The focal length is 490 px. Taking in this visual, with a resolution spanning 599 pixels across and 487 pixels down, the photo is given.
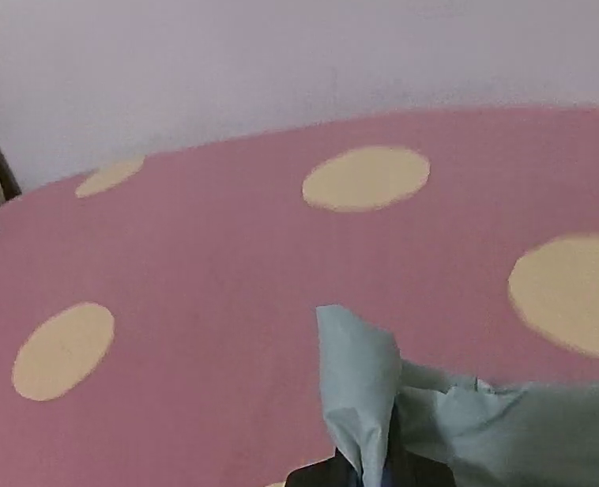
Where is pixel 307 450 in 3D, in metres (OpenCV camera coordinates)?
(0.002, 0.095, 0.213)

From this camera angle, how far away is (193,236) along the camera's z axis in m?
0.405

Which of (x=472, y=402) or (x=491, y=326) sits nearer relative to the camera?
(x=472, y=402)

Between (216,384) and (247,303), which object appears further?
(247,303)

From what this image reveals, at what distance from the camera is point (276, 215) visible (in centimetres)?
39.2

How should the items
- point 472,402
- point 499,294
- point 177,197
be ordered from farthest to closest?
point 177,197, point 499,294, point 472,402

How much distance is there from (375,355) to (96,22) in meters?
0.601

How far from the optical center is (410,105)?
0.511m

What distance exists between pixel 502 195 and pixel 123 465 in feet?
1.005

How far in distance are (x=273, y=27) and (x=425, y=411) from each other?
46.6 cm

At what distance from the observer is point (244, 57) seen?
0.533 metres

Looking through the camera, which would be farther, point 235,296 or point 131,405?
point 235,296

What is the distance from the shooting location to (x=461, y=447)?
0.457ft

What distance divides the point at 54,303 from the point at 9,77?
0.458 meters

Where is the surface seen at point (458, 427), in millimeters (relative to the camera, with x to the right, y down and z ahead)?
(51, 59, 145)

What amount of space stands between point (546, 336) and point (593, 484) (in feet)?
0.359

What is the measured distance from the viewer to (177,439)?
0.238 metres

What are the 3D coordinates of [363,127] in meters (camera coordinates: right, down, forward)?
(0.063, -0.120, 0.492)

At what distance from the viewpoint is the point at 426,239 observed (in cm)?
31.5

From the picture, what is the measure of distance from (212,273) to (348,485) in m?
0.276

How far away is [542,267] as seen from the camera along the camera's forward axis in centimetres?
26.4

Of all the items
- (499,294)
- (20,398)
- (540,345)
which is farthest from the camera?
(20,398)

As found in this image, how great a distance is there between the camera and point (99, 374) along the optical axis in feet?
0.976
